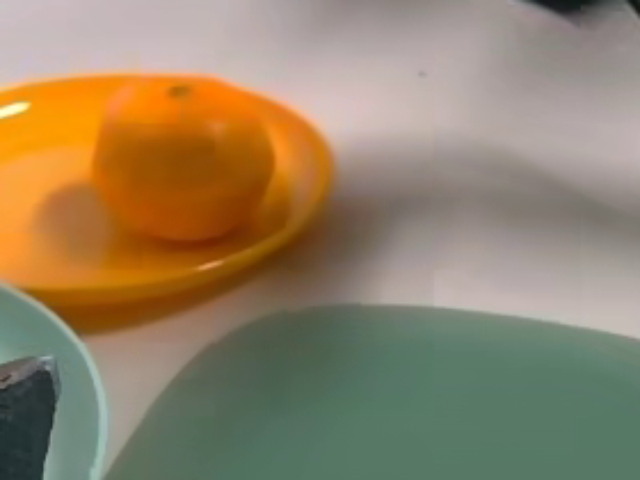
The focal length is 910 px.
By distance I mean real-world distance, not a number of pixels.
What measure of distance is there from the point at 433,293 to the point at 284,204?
80 mm

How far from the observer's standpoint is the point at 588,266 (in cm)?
33.6

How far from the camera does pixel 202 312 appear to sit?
308 millimetres

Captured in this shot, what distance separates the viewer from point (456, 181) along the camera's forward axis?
15.49 inches

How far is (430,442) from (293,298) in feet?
0.278

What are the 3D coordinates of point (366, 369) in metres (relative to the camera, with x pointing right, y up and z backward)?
(0.014, -0.041, -0.281)

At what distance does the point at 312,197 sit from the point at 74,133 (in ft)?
0.440

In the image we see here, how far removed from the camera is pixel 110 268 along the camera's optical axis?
1.085 ft

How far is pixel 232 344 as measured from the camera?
292 millimetres

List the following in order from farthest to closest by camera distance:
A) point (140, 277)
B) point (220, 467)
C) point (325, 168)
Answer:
1. point (325, 168)
2. point (140, 277)
3. point (220, 467)

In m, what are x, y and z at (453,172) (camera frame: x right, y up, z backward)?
(0.058, 0.029, -0.400)

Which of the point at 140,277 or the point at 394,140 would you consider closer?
the point at 140,277

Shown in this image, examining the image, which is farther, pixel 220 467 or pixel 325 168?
pixel 325 168

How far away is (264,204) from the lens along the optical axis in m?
0.369

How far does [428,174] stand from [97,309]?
0.529 ft

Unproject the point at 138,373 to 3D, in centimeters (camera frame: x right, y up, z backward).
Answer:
(-5.6, -4.2, -27.7)

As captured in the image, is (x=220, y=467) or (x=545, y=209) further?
(x=545, y=209)

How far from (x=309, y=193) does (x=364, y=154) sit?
5.3 centimetres

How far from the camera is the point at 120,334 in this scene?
0.295 m

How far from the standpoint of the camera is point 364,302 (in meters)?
0.314

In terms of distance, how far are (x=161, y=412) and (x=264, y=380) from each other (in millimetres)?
34

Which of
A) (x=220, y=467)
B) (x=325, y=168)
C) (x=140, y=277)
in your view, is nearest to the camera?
(x=220, y=467)

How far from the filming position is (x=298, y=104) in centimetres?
46.5
